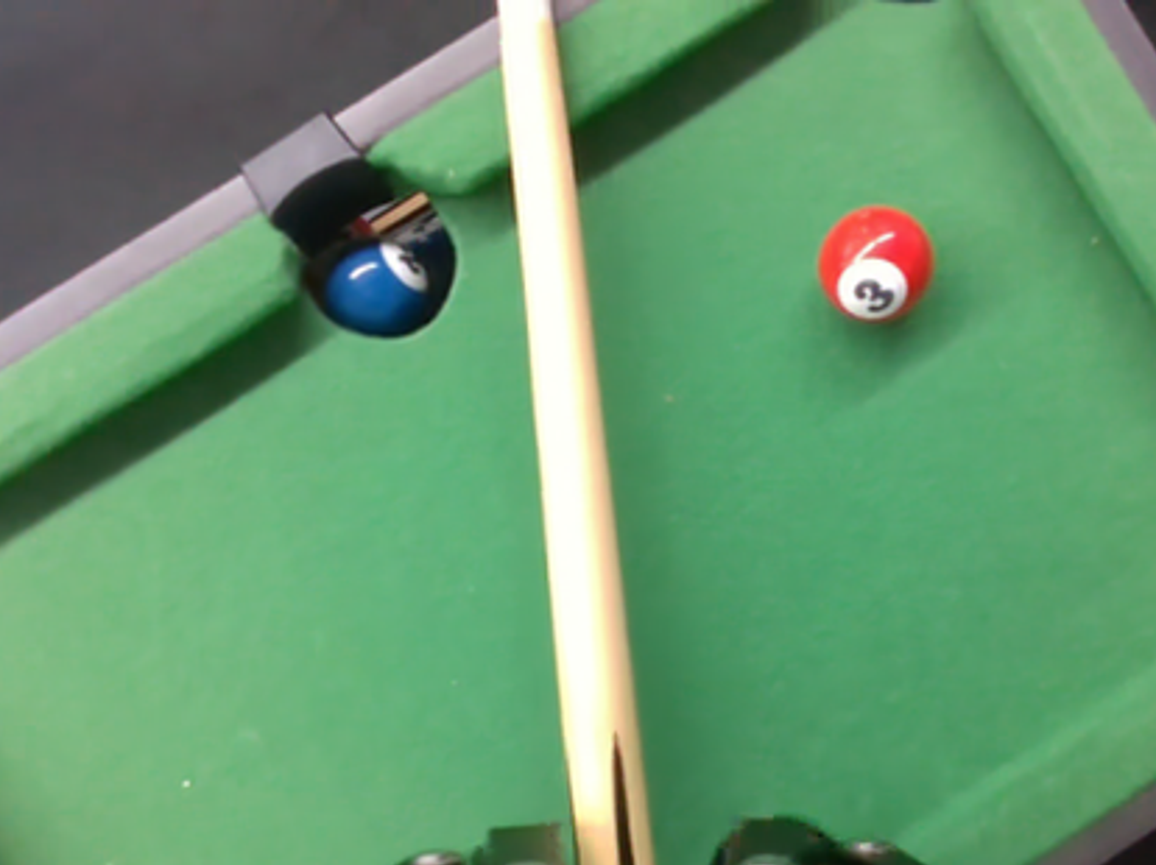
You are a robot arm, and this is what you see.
<question>Hey, how wide's the blue ball at <378, 283>?
A: 2.4 cm B: 3.7 cm</question>
<answer>A</answer>
<question>will need to grip the pool ball at <875, 263>, how wide is it
A: 0.2 cm B: 0.5 cm C: 2.4 cm D: 1.1 cm</question>
<answer>C</answer>
